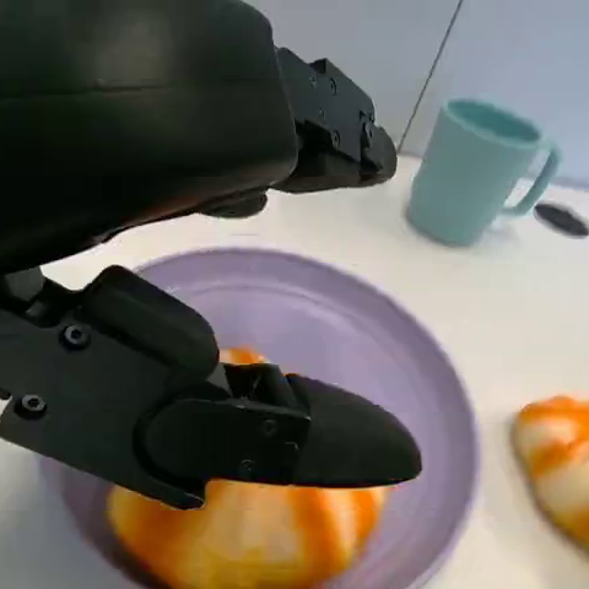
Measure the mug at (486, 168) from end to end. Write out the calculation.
True size ≈ 10.2 cm
Endpoints: (456, 245), (509, 113)
Apparent size = √((509 − 456)² + (245 − 113)²) = 142 px
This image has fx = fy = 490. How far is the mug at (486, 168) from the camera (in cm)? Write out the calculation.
Distance from the camera = focal length × true size / apparent size = 490 × 10.2 / 142 = 35.2 cm
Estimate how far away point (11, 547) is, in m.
0.171
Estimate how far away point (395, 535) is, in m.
0.186
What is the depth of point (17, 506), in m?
0.182
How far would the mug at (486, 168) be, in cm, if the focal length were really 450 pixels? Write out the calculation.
Distance from the camera = focal length × true size / apparent size = 450 × 10.2 / 142 = 32.3 cm
